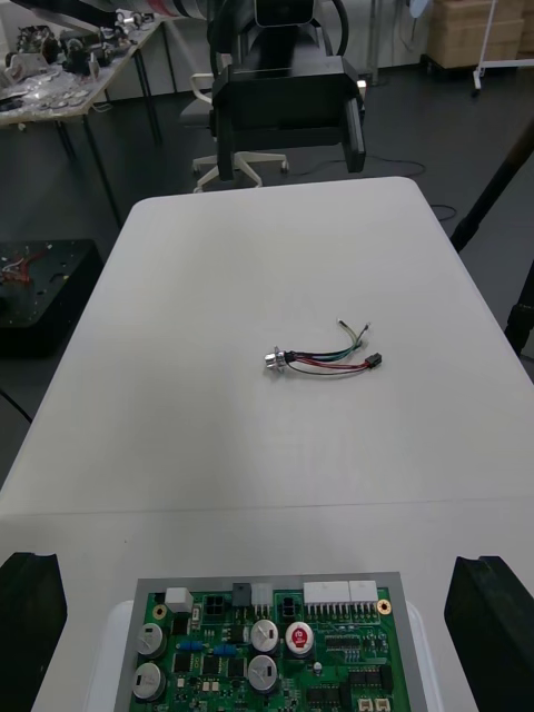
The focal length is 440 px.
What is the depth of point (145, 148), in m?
3.599
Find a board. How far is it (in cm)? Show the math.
Pixel: (210, 656)
Edge pixels: (156, 649), (398, 649)
Apparent span = 398 - 156 = 242 px
True span ≈ 15.7 cm
Depth = focal length × true span / apparent span = 440 × 15.7 / 242 = 28.5 cm
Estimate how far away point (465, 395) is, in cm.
59.5
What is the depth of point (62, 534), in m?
0.509
